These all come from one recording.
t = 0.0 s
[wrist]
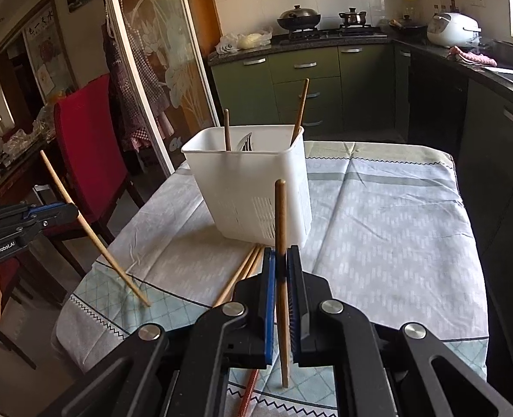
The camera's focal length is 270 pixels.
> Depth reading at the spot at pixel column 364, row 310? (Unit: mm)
269 millimetres.
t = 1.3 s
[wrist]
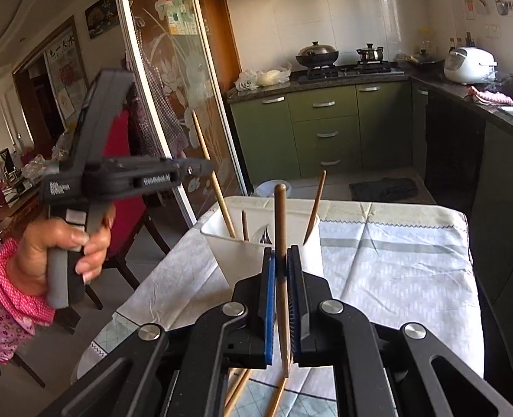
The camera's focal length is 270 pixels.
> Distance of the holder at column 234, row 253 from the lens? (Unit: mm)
323 millimetres.
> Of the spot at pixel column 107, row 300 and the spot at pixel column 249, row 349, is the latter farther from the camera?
No.
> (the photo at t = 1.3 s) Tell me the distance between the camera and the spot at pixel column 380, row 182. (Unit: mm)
1817 millimetres.
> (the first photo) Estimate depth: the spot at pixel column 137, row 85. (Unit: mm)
883 millimetres.
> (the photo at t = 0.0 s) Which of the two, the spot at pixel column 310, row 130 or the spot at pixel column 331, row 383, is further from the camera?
The spot at pixel column 310, row 130.
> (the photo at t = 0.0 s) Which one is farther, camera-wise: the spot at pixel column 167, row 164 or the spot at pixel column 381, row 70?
The spot at pixel column 381, row 70.
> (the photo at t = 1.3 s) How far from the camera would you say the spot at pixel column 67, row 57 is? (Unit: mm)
2216 millimetres.
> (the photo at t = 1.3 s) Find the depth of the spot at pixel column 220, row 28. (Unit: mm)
1688 millimetres.
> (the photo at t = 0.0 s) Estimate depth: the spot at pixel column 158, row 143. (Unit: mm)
1040 millimetres.
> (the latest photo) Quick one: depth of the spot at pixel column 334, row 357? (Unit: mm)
68 millimetres.
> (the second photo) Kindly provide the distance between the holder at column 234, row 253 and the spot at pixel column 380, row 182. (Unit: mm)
1781 millimetres.
